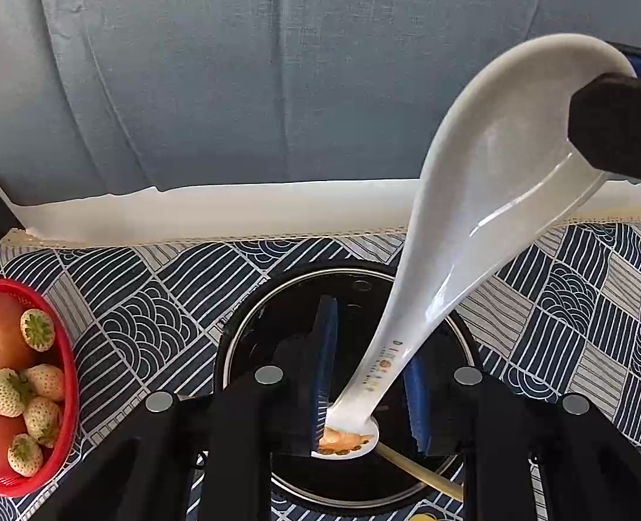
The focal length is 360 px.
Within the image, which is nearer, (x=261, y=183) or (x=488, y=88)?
(x=488, y=88)

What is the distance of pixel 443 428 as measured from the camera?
7.0cm

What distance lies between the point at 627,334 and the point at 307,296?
0.39 metres

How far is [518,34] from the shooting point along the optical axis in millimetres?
222

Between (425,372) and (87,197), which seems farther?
(87,197)

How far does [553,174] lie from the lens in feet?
0.17

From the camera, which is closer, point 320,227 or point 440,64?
point 440,64

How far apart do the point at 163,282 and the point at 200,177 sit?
4.52 inches

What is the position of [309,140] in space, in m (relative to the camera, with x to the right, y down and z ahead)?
(-0.012, -0.111, 0.325)

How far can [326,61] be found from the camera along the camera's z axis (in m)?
0.25

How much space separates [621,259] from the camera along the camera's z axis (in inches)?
13.66

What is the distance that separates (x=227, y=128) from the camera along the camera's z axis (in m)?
0.30

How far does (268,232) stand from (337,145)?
0.11m

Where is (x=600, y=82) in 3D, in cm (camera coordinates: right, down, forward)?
(4.1, -2.6, 3.7)

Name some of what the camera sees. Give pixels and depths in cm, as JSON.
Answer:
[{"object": "black pot", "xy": [249, 334], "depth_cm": 14.0}]

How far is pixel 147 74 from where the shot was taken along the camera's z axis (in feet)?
0.78

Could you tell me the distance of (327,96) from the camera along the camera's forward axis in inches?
11.02

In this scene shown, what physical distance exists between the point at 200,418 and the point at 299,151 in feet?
0.97
